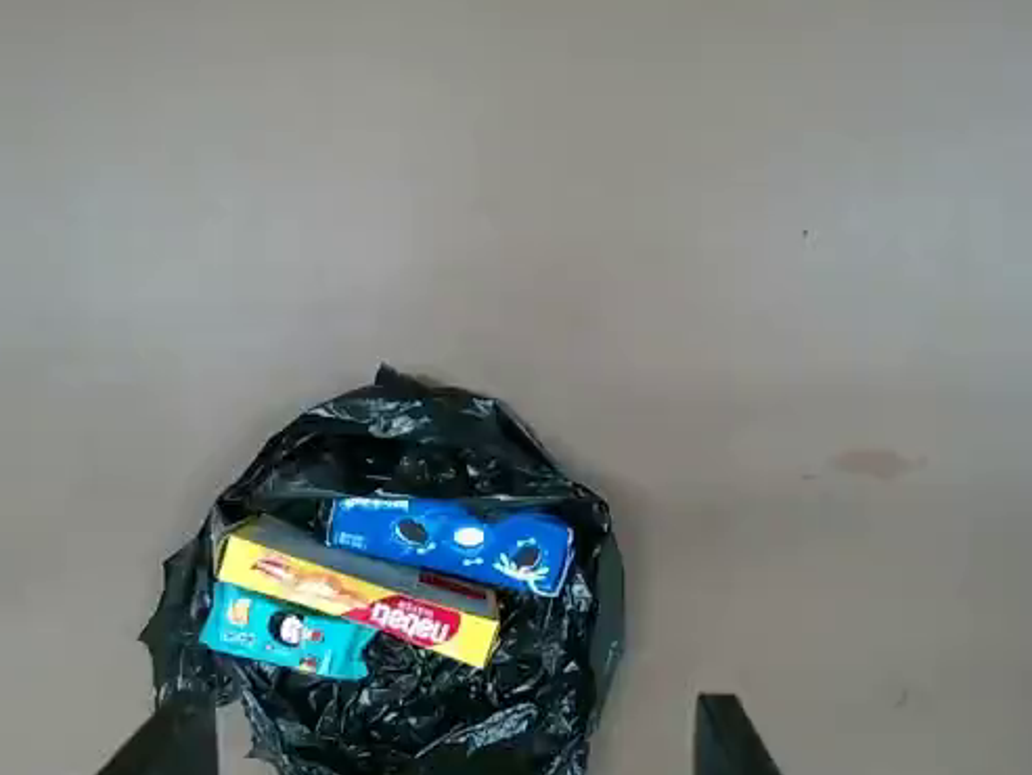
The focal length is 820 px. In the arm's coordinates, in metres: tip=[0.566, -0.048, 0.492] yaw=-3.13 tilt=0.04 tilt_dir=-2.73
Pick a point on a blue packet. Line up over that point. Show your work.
Blue packet: pixel (522, 547)
Spot straight below the gripper: (482, 449)
Gap right in the image ≈ 0.028 m
Gap up in the image ≈ -0.075 m
Image right, in the arm's axes = (cos(yaw), sin(yaw)) = (cos(-3.13), sin(-3.13)) = (-1.000, -0.012)
Image up, in the arm's axes = (-sin(yaw), cos(yaw)) = (0.012, -1.000)
Move = gap right × image right + gap up × image up = 0.028 × (-1.000, -0.012) + (-0.075) × (0.012, -1.000) = (-0.029, 0.075) m
Goal = tip + move = (0.566, -0.048) + (-0.029, 0.075) = (0.537, 0.027) m
Distance to move = √((-0.029)² + 0.075²) = 0.080 m
Lined up before moving (within 0.02 m)? 0.080 ≥ 0.02, so no
